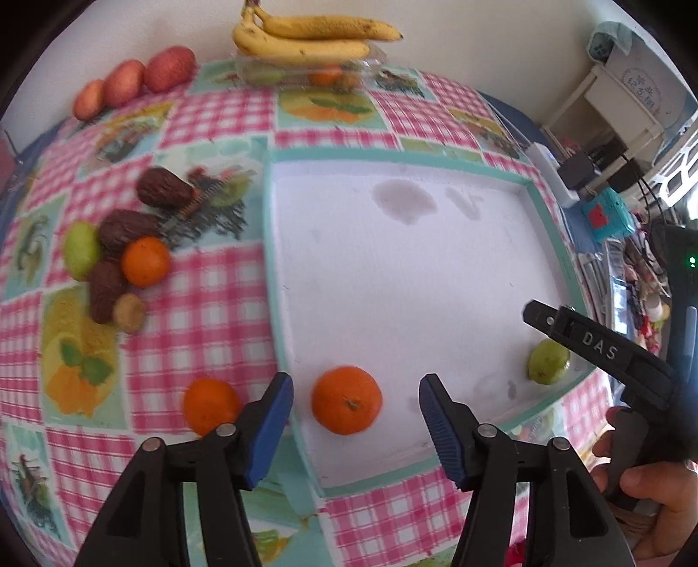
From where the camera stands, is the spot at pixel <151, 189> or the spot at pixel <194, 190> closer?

That's the spot at pixel <151, 189>.

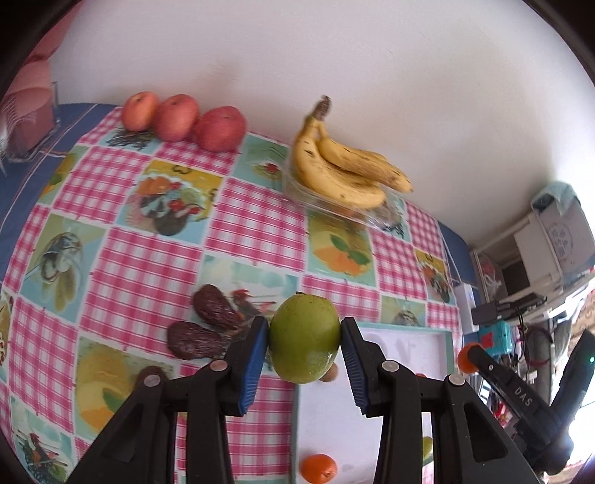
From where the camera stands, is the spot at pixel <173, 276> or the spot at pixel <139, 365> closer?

That's the spot at pixel <139, 365>.

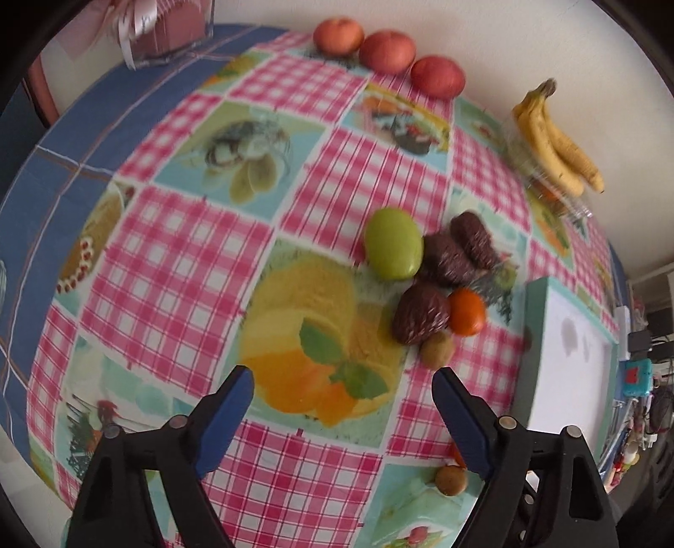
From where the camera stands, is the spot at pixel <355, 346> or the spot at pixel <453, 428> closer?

That's the spot at pixel <453, 428>.

